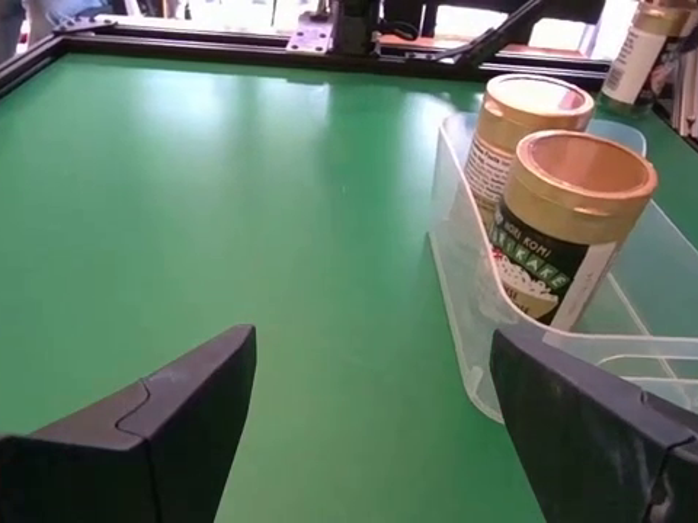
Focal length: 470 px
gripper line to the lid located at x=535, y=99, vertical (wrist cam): up: 2.1 inches
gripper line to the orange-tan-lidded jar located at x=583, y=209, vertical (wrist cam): up: 0.6 inches
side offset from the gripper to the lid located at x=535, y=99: right: 3.6 inches
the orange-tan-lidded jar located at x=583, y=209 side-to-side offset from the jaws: right: 3.3 inches
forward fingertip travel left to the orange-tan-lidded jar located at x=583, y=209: 3.1 inches
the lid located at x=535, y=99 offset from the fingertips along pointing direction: 6.1 inches
